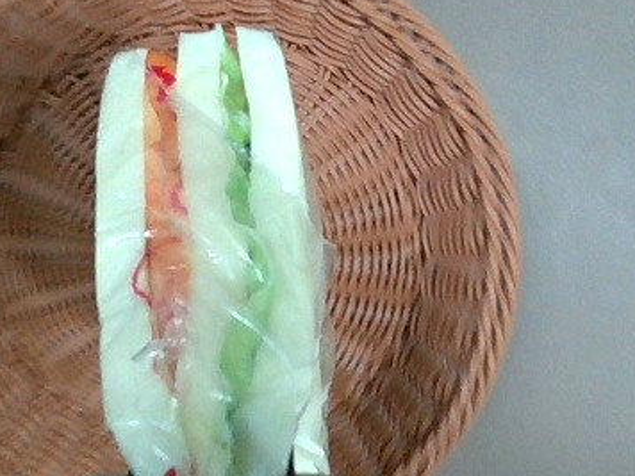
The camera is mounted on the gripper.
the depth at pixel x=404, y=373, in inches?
13.5
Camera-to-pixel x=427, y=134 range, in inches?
12.2
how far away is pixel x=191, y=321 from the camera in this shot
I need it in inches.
5.1
